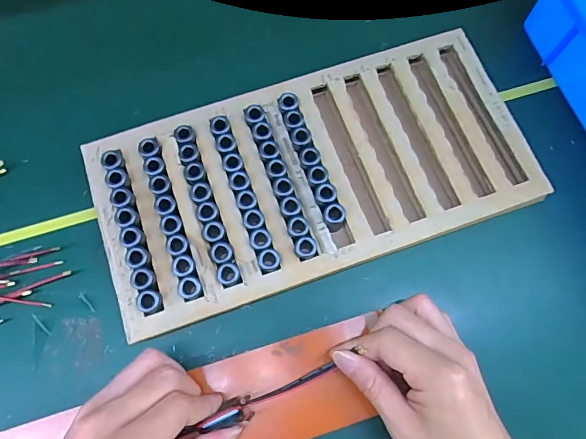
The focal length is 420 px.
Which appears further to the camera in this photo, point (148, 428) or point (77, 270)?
point (77, 270)

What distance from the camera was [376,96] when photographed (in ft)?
1.224

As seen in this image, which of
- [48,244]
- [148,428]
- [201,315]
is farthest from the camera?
[48,244]

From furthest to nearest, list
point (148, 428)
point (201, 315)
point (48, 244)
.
1. point (48, 244)
2. point (201, 315)
3. point (148, 428)

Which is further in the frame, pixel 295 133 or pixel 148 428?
pixel 295 133

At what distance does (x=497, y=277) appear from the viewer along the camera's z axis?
1.209 feet

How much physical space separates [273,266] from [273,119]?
131mm

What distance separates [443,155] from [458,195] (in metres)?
0.037

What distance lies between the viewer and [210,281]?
1.074 ft

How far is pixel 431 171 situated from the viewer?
374mm

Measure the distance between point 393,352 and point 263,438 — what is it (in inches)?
4.77

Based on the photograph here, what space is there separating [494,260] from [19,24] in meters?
0.490

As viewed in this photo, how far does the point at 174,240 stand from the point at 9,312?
0.151 meters

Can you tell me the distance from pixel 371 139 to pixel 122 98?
9.87 inches

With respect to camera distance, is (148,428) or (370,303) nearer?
(148,428)

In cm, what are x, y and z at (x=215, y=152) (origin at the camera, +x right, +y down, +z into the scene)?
(-6.5, -5.7, 35.8)

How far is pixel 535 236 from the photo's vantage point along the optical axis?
369mm

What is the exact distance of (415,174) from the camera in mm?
356

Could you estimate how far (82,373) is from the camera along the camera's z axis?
0.333 meters

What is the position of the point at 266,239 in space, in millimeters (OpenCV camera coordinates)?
(-21, 15, 333)

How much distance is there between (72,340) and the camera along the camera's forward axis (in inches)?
13.38

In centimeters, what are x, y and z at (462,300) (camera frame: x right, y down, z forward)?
(14.3, 6.9, 35.9)

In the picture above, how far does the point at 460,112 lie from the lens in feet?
1.217
